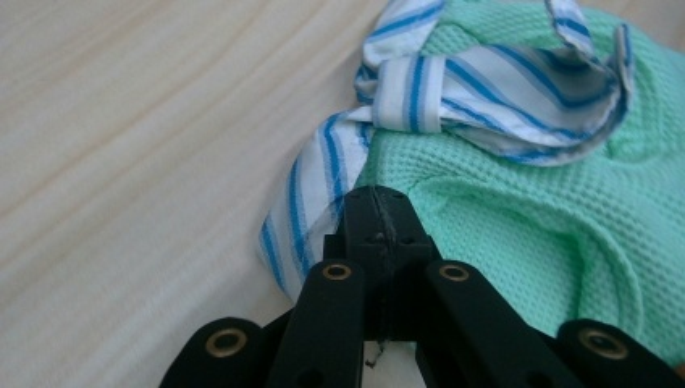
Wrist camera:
the spot at pixel (102, 89) z distance from camera	13.0 centimetres
Euclidean distance the spot at pixel (120, 185) to the spot at pixel (102, 89)	4.1 centimetres
distance between the spot at pixel (260, 309) and the spot at pixel (328, 369)	6.3 centimetres
the spot at pixel (328, 369) vs the spot at pixel (422, 199) nearer	The spot at pixel (328, 369)
the spot at pixel (120, 185) distance to camera	11.8 centimetres
depth reading for the spot at pixel (260, 309)	10.7 centimetres
